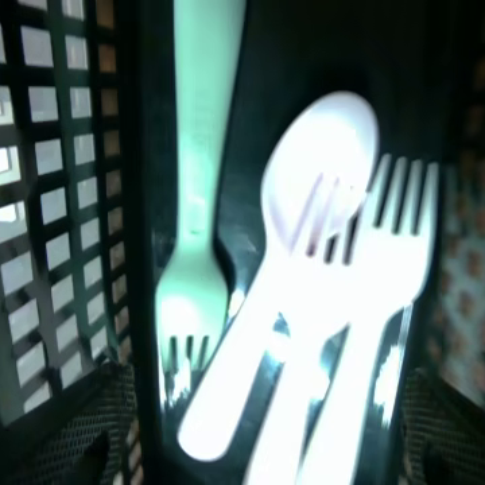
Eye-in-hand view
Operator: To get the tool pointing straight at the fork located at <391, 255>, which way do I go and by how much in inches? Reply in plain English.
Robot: 1.7in to the right and 0.2in up, then it's aligned.
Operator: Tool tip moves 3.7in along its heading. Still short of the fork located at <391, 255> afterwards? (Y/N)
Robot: N
